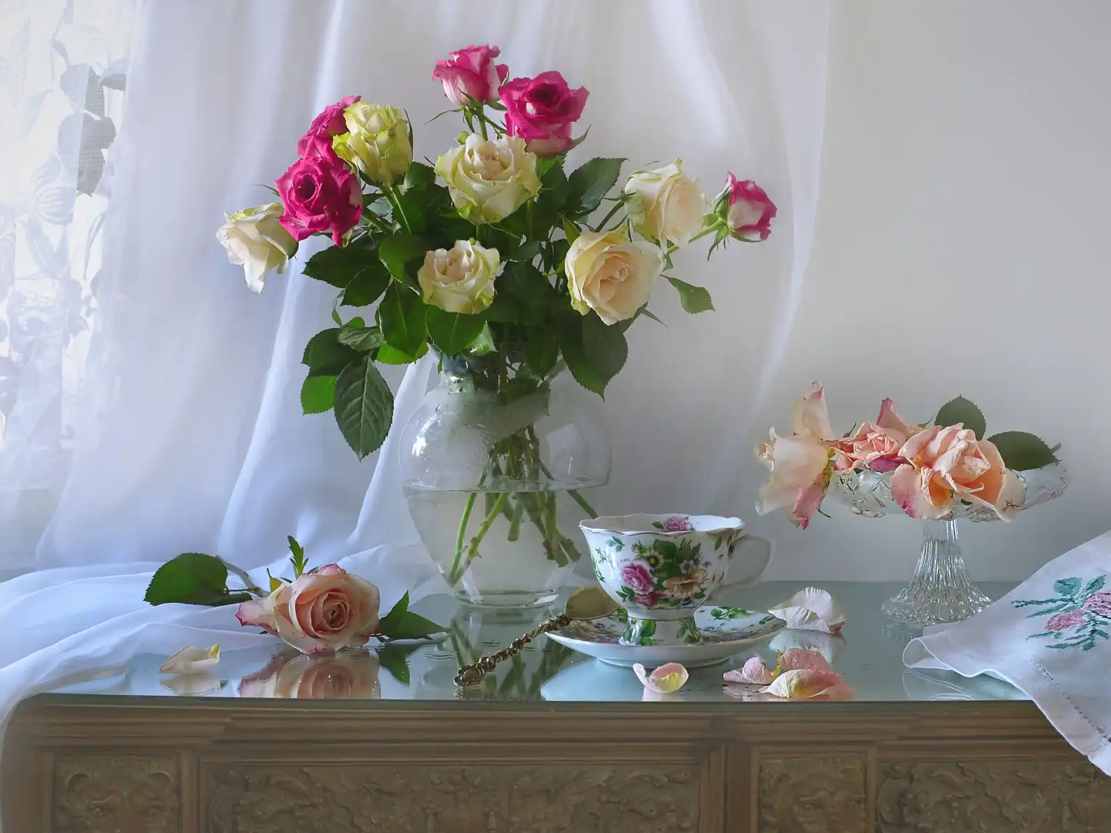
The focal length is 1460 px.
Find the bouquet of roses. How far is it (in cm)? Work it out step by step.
Location: (480, 241)
Edges: (235, 261), (774, 212)
Size in pixels = sqrt((774 - 235)^2 + (261 - 212)^2) = 541 px
True size ≈ 34.5 cm
Distance from the camera = focal length * true size / size in pixels = 1460 * 34.5 / 541 = 93.1 cm
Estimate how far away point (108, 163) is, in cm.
105.9
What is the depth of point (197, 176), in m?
1.07
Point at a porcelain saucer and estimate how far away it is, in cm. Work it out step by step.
Location: (709, 649)
Edges: (551, 638), (784, 627)
Size in pixels = sqrt((784 - 551)^2 + (638 - 627)^2) = 233 px
True size ≈ 14.2 cm
Distance from the camera = focal length * true size / size in pixels = 1460 * 14.2 / 233 = 89.0 cm
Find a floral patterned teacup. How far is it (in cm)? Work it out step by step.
Location: (671, 568)
Edges: (597, 576), (770, 558)
Size in pixels = sqrt((770 - 597)^2 + (576 - 558)^2) = 174 px
True size ≈ 10.3 cm
Distance from the camera = focal length * true size / size in pixels = 1460 * 10.3 / 174 = 86.4 cm
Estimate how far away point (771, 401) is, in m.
1.13
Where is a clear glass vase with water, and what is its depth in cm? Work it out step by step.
Location: (503, 480)
Edges: (500, 605), (503, 367)
Size in pixels = sqrt((503 - 500)^2 + (605 - 367)^2) = 238 px
True size ≈ 15.9 cm
Distance from the camera = focal length * true size / size in pixels = 1460 * 15.9 / 238 = 97.5 cm
